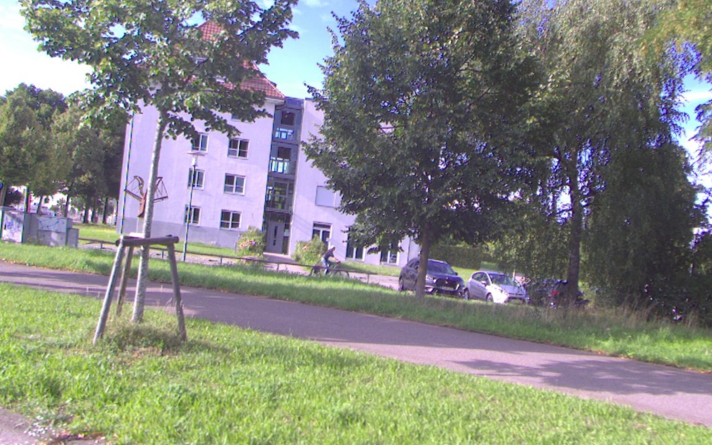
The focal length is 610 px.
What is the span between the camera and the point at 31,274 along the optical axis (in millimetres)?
13701

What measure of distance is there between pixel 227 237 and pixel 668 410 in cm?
4325

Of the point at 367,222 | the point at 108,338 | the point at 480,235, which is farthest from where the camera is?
the point at 367,222

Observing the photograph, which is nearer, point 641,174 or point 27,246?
point 641,174

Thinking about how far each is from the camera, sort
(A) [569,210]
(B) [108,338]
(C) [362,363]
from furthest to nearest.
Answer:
(A) [569,210] > (C) [362,363] > (B) [108,338]

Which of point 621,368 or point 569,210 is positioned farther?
point 569,210

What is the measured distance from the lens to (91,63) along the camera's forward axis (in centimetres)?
676

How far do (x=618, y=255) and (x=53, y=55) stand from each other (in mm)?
15900

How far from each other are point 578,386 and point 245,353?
4.24 metres

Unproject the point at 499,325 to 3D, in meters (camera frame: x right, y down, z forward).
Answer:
(2.80, 1.93, 11.78)

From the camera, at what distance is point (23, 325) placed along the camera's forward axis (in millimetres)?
7341

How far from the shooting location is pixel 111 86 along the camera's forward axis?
659 cm

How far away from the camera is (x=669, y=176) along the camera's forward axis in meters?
17.5

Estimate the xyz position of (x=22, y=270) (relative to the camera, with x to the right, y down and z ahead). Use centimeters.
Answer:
(-784, 110, 1473)

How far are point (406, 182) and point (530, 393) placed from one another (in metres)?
7.73

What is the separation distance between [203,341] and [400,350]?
9.75 feet

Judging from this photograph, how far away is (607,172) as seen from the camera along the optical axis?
1568 centimetres

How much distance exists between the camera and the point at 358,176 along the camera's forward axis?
49.8 feet

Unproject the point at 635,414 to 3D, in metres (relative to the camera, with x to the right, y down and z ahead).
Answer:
(2.96, 1.95, 6.29)

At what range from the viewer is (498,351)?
9.78 metres

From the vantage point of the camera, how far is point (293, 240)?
48.9 metres

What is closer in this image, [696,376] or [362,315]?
[696,376]

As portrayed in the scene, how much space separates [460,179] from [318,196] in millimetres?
36121
